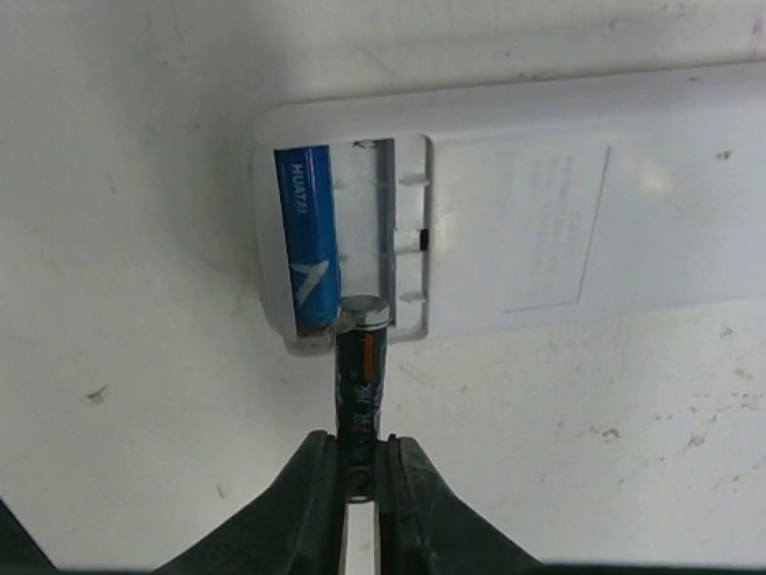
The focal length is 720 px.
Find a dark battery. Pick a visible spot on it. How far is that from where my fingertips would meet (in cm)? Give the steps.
Where the fingertips would meet: at (359, 442), depth ≈ 14.9 cm
Dark battery: at (361, 322), depth ≈ 13.1 cm
Forward = object depth - fingertip depth = 13.1 - 14.9 = -1.8 cm
Right of the fingertips ≈ 0.1 cm
Down from the fingertips ≈ -2.4 cm
Distance = √(forward² + right² + down²) = √((-1.8)² + 0.1² + (-2.4)²) = 3.0 cm
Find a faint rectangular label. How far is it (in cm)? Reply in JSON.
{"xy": [560, 170], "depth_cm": 13.6}
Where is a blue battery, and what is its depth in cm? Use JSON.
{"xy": [303, 162], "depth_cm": 12.9}
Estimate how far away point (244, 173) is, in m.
0.144
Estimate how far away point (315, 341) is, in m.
0.159
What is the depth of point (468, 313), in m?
0.155
